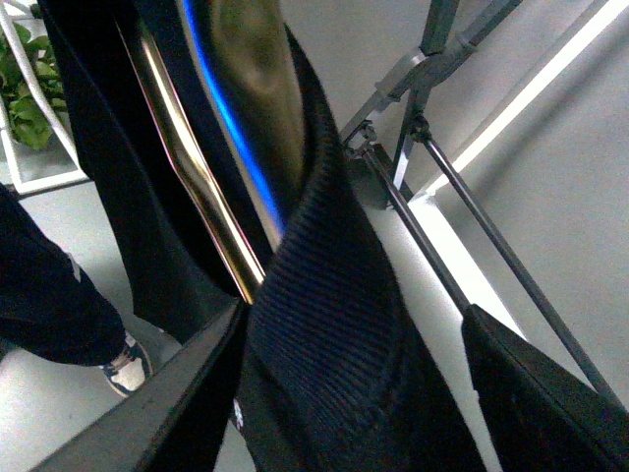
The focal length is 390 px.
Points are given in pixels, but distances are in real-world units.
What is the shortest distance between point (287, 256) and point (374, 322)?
20 mm

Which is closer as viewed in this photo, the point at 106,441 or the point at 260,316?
the point at 106,441

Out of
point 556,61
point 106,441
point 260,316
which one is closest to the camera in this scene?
point 106,441

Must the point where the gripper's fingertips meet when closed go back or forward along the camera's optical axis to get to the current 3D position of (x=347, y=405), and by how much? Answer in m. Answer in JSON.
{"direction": "back", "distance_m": 0.030}

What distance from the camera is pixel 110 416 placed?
62 mm

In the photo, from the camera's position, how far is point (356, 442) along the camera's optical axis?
7.2 cm

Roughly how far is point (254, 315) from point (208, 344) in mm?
11

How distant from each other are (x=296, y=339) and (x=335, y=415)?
0.016m

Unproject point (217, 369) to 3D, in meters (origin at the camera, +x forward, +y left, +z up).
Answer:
(0.076, 0.019, -0.025)

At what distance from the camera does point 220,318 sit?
0.078 metres

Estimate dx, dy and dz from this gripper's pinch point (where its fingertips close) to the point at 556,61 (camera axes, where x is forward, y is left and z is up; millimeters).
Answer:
(710, -496, 395)

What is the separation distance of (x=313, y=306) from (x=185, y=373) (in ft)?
0.086

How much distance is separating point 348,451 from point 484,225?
783 mm

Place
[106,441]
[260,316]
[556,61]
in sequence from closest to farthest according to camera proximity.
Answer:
1. [106,441]
2. [260,316]
3. [556,61]

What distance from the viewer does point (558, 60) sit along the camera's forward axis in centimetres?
80.9

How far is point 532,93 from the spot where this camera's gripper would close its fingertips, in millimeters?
981

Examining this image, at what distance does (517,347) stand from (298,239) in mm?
51

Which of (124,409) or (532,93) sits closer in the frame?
(124,409)

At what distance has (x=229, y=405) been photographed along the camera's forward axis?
78mm

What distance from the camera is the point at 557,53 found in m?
0.801

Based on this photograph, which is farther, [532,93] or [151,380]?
[532,93]

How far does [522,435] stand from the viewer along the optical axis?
0.244 ft

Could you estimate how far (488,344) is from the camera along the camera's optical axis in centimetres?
8.2

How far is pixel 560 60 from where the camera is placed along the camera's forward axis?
80.7cm

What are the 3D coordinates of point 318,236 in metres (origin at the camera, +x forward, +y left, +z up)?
(0.072, -0.001, 0.001)

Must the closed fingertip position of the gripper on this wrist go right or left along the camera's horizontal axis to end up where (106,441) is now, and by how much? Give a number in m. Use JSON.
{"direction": "left", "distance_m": 0.041}

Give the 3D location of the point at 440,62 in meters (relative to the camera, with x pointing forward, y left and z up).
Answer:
(0.682, -0.222, 0.314)
